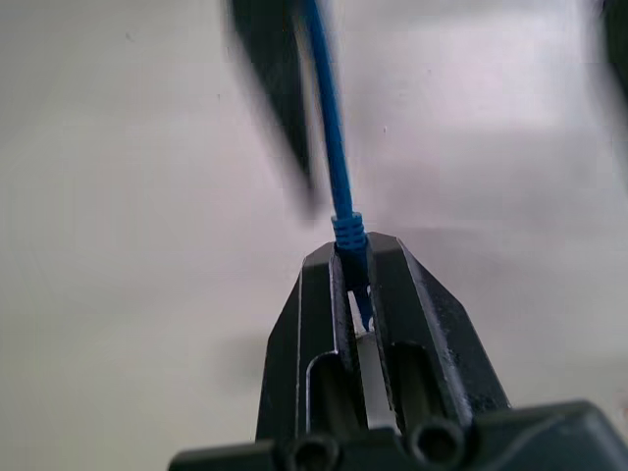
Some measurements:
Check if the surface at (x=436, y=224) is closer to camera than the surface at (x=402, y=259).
no
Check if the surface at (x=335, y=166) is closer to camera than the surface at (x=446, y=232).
yes
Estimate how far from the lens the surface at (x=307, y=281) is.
8.0cm
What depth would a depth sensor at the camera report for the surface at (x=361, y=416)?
6.5cm
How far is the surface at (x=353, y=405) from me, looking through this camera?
6.4cm
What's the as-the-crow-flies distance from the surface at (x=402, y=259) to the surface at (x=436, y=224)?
4.6cm
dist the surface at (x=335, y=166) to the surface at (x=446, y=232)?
5.2cm
